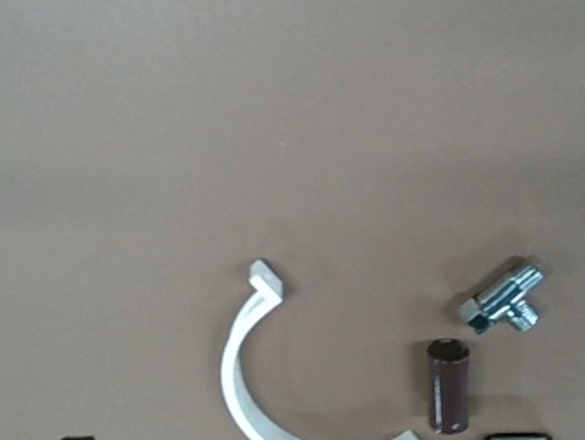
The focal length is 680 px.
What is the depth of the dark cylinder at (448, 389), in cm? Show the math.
Actual size ≈ 6.7 cm
Edge pixels: (448, 339), (448, 433)
Size in the image = 433 - 339 = 94 px
Depth = focal length · actual size / size in the image = 680 · 6.7 / 94 = 48.5 cm
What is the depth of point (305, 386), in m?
0.503
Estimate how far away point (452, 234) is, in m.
0.455
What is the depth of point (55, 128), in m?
0.444
